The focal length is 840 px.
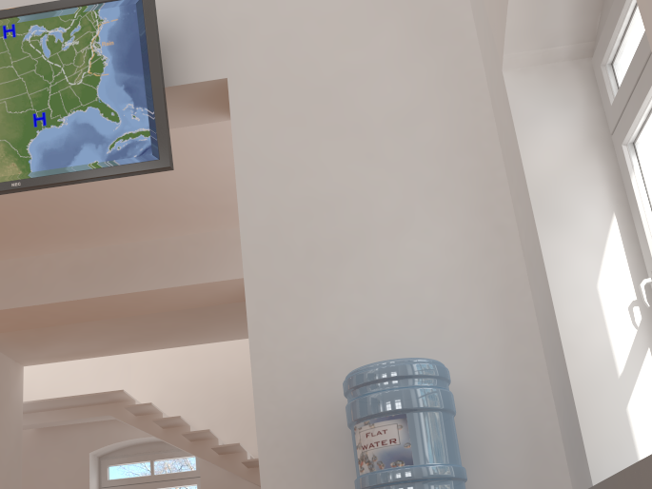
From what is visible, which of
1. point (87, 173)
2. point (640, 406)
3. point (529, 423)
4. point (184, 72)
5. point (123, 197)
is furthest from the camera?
point (123, 197)

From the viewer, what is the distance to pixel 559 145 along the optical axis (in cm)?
323

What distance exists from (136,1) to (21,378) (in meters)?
6.07

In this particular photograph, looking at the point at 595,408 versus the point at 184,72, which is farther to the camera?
the point at 184,72

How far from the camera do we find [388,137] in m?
3.64

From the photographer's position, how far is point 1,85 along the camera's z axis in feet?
12.1

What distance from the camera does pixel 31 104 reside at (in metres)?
3.67

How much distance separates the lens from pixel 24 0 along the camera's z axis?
4090 mm

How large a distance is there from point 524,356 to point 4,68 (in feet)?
8.29

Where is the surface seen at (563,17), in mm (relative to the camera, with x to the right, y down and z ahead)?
(872, -832, 3203)

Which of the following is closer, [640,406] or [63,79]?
[640,406]

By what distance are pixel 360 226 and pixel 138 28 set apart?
4.30 ft

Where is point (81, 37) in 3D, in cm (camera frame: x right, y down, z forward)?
(-107, -91, 370)

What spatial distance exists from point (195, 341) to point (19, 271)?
2710 mm

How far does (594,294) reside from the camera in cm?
299

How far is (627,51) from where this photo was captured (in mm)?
3359

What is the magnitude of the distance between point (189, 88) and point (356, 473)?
1.95 meters

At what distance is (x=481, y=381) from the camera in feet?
10.5

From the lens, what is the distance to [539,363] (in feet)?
10.6

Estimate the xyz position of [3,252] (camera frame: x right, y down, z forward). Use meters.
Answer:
(-2.40, 0.06, 6.16)

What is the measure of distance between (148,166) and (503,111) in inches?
58.4

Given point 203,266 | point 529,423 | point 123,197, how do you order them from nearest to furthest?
1. point 529,423
2. point 123,197
3. point 203,266

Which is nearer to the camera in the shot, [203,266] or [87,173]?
[87,173]
